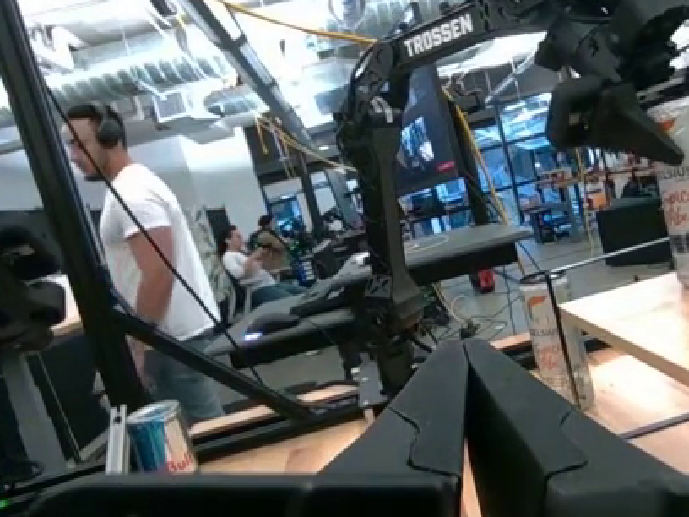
Operator: what is distance of the spot at pixel (211, 14) to the camera
Robot: approx. 378 cm
Operator: How far apart, point to point, are the spot at pixel (142, 117) and the spot at pixel (211, 14)?
Robot: approx. 160 cm
Operator: does the spot at pixel (374, 462) sit closer to the lens than the spot at pixel (142, 117) does
Write 1 for yes and 0 for no.
Robot: 1
Operator: I need to know if the spot at pixel (274, 164) is closer than 900 cm to the camera. Write 1 for yes and 0 for no.
Robot: 1
Operator: For this image, determine the depth of the spot at pixel (450, 156).
Robot: approx. 126 cm
Operator: Estimate how far the spot at pixel (267, 195) lies from the spot at pixel (390, 296) in the physical scene.
Robot: approx. 441 cm
Operator: Which lies at the greater depth: the spot at pixel (267, 195) or the spot at pixel (390, 296)?
Robot: the spot at pixel (267, 195)
